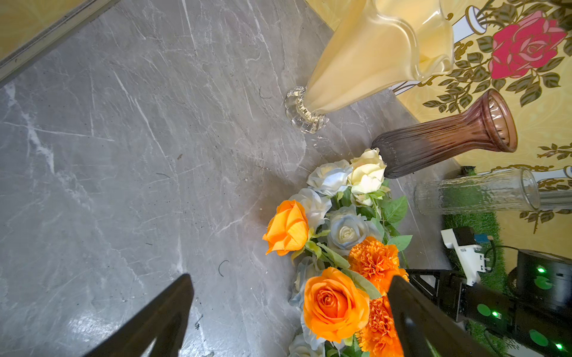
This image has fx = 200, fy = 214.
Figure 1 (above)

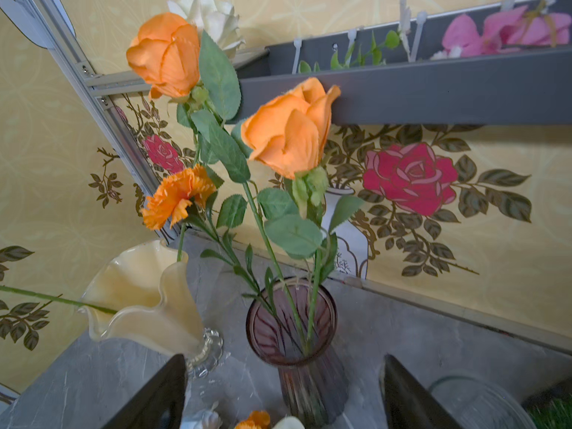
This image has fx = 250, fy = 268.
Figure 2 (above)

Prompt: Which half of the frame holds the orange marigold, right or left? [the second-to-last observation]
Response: right

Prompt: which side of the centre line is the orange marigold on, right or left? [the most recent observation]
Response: left

